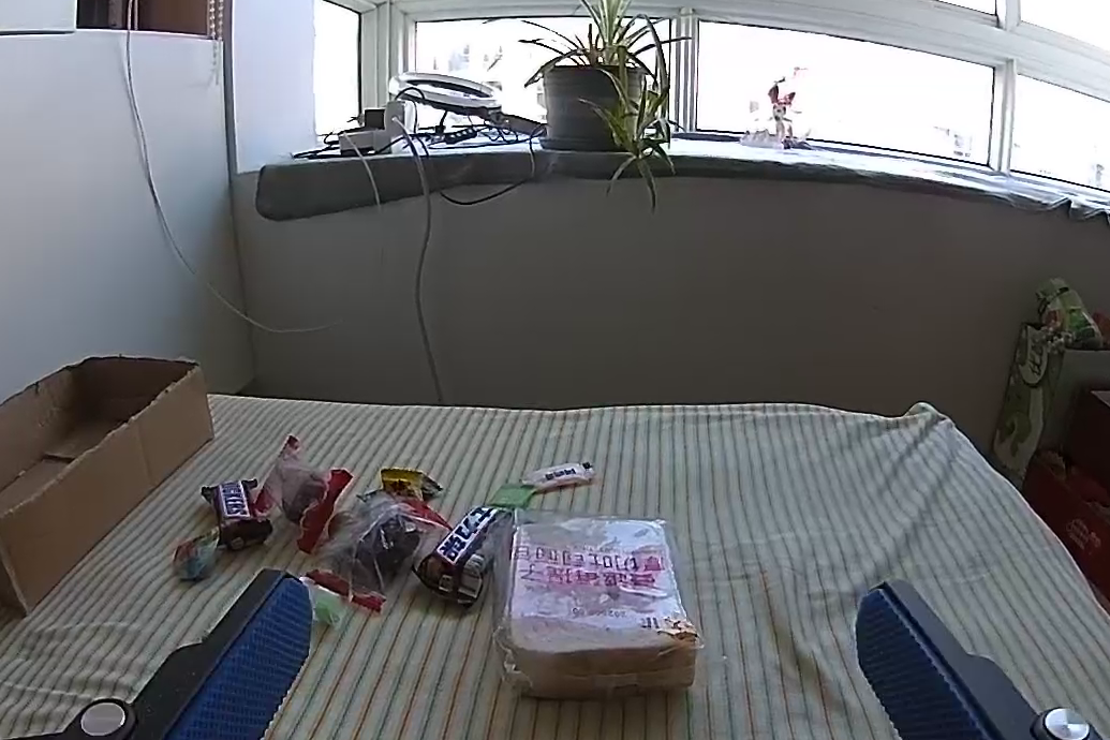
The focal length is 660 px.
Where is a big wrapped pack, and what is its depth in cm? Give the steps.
Position in the image: (600, 612)
Edge pixels: (499, 608), (684, 608)
Apparent size = 684 - 499 = 185 px
Real size ≈ 7.9 cm
Distance from the camera = focal length · real size / apparent size = 660 · 7.9 / 185 = 28.2 cm
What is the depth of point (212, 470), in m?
0.438
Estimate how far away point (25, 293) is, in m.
0.451
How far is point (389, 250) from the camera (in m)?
0.833
